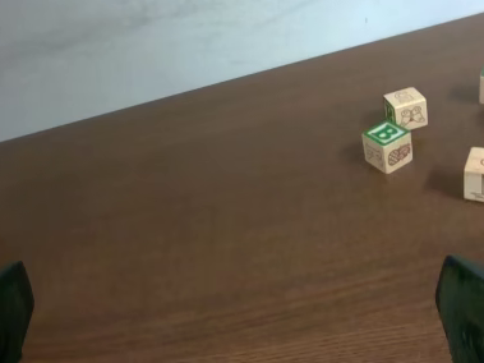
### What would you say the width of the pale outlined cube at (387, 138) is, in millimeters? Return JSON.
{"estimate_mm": 45}

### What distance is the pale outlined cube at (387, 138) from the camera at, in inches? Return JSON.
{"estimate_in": 14.0}

